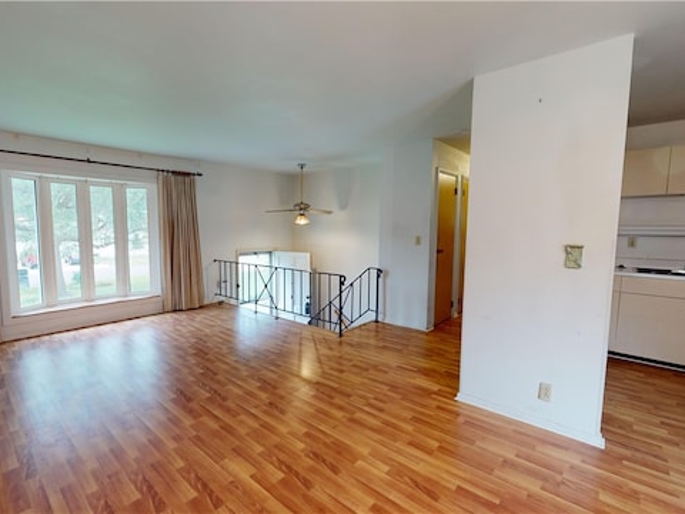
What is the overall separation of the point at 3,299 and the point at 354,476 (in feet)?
14.9

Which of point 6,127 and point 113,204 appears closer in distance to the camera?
point 6,127

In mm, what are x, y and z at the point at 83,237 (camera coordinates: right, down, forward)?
(-3573, -266, 4473)

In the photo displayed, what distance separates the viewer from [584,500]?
1.89 metres

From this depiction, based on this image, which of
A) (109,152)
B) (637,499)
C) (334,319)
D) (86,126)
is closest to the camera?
(637,499)

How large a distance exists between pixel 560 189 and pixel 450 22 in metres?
1.27

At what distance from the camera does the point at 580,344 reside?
2.41 m

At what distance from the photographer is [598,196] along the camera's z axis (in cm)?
229

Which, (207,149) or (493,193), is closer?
(493,193)

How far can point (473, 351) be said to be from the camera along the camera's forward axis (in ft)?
9.22

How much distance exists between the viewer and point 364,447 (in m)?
2.21

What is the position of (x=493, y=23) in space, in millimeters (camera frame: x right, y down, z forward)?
(796, -1257, 1946)

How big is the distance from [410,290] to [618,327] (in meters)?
2.17

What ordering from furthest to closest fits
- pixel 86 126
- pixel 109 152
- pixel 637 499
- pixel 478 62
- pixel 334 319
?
pixel 334 319 → pixel 109 152 → pixel 86 126 → pixel 478 62 → pixel 637 499

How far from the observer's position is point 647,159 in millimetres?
3863

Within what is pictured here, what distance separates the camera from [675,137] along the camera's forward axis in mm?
3898

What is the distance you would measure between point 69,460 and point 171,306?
11.9 feet

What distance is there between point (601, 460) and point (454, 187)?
147 inches

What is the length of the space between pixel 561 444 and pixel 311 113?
3.23 metres

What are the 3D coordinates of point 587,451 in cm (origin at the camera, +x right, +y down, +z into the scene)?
(151, 121, 230)

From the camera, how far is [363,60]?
7.52 ft

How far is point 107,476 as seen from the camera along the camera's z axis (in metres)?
1.84

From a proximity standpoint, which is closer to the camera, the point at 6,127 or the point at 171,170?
the point at 6,127
